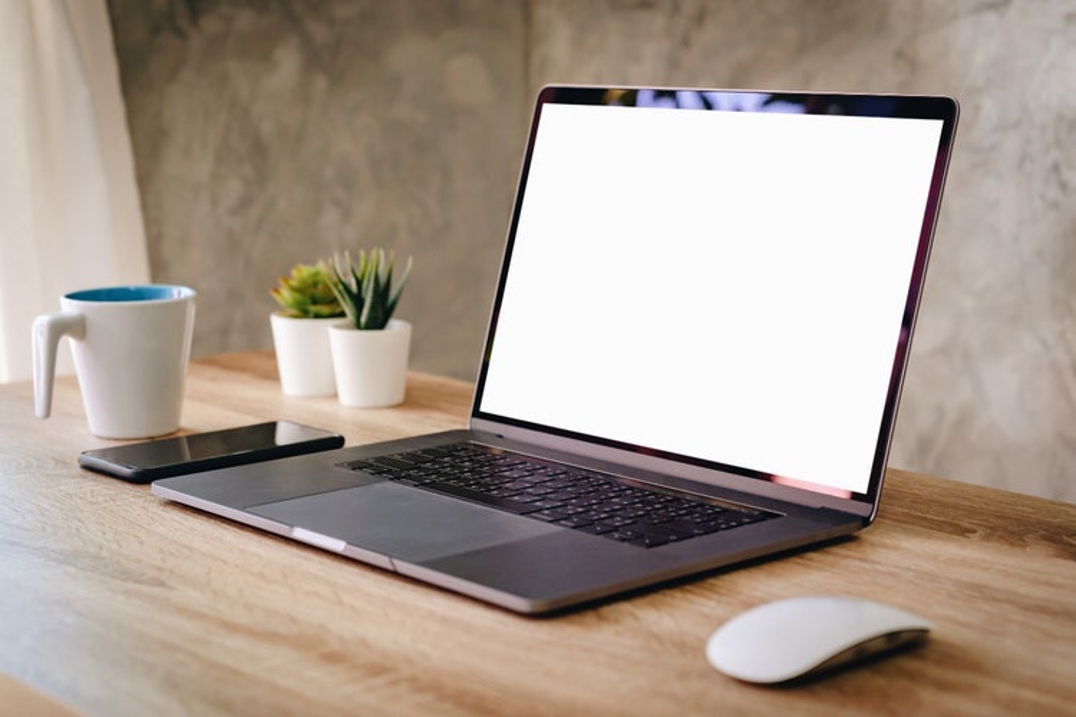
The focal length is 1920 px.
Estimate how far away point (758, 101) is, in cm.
103.1
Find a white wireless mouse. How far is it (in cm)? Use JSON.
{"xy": [809, 637], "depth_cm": 77.3}
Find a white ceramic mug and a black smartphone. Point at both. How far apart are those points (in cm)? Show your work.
White ceramic mug: pixel (121, 356), depth: about 114.2 cm
Black smartphone: pixel (208, 449), depth: about 109.1 cm
Difference across the image: about 8.1 cm
Depth difference = 114.2 - 109.1 = 5.1 cm
Total distance = sqrt(difference across the image^2 + depth difference^2) = sqrt(8.1^2 + 5.1^2) = 9.6 cm
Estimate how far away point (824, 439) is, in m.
0.967
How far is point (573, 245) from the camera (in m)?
1.108
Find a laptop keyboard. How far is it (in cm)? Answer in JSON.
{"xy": [557, 495], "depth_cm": 97.7}
